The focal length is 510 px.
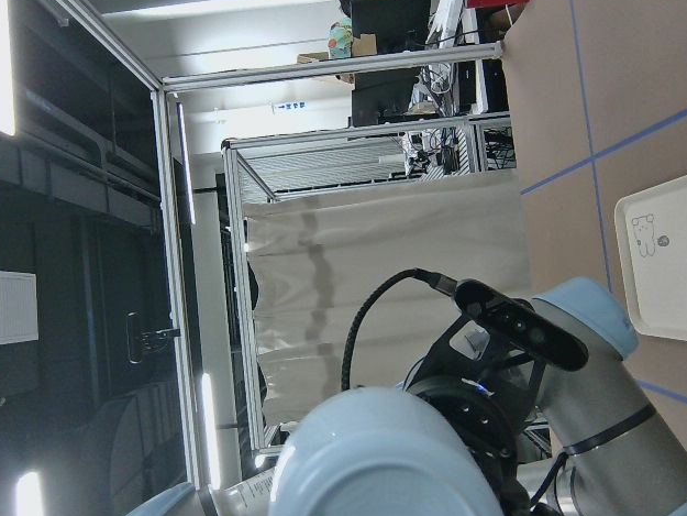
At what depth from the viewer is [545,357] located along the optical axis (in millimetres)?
334

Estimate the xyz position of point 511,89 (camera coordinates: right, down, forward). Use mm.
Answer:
(433, -433, 1305)

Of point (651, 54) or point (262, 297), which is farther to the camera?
point (262, 297)

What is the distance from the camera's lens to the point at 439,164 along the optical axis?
2.402 meters

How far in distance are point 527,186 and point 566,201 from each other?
223mm

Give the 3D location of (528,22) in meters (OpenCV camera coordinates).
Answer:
(0.421, -0.536, 1.153)

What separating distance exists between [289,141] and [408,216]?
0.587m

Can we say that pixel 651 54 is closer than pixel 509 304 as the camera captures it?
No

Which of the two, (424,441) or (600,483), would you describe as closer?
(424,441)

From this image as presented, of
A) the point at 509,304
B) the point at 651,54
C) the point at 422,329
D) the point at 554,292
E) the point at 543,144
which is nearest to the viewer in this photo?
the point at 509,304

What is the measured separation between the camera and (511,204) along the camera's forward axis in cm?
190.3

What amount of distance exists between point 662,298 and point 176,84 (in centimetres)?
120.5

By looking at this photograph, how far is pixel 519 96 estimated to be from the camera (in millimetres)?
1258

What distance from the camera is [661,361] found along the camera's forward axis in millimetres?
786

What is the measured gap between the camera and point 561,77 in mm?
1020

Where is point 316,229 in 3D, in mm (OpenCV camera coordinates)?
(-104, -109, 1932)

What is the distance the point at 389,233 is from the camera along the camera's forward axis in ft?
6.296

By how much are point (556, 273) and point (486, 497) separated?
102.3 cm

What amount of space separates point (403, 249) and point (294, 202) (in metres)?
0.453

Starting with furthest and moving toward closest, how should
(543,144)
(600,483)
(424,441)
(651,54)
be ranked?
(543,144) → (651,54) → (600,483) → (424,441)

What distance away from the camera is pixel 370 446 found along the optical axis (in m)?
0.212

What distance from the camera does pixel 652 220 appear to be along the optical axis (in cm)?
76.5

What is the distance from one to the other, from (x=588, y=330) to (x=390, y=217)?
152.2 cm
